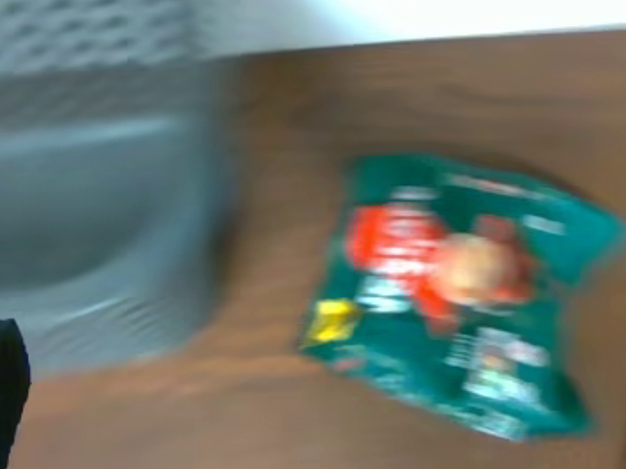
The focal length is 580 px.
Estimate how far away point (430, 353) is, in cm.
43.4
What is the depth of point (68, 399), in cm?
46.7
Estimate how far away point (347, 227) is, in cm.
53.5
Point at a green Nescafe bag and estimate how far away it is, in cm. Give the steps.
Pixel: (465, 248)
Edge pixels: (434, 410), (508, 174)
Apparent size = sqrt((508 - 434)**2 + (410 - 174)**2) = 247 px
True size ~ 19.5 cm
Depth = focal length * true size / apparent size = 580 * 19.5 / 247 = 45.8 cm
